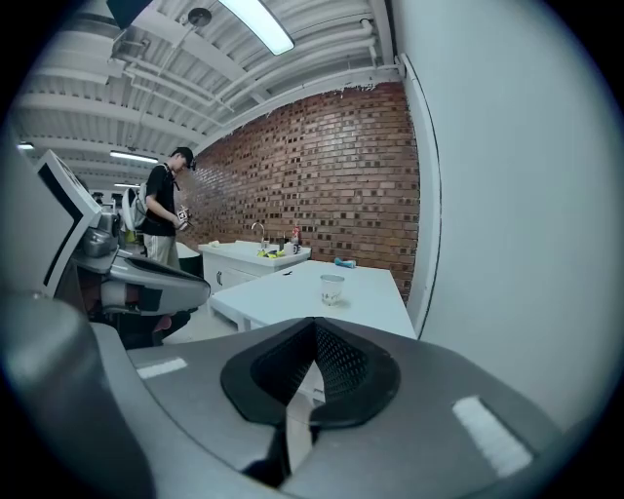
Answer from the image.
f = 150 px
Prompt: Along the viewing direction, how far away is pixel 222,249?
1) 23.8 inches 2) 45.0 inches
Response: 2) 45.0 inches

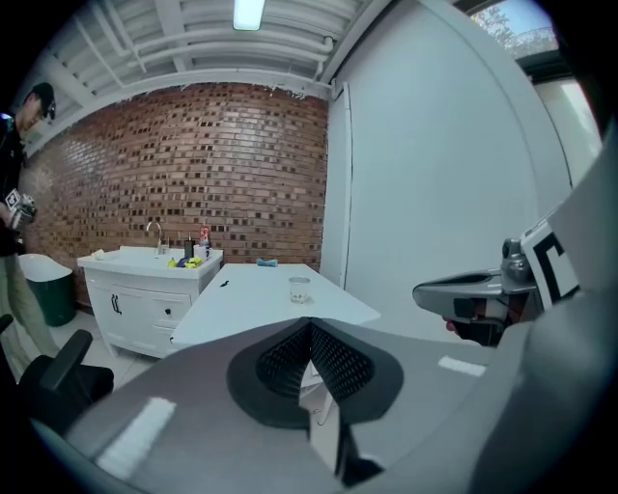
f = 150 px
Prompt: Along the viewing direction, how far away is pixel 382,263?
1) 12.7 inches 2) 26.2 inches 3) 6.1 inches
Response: 2) 26.2 inches

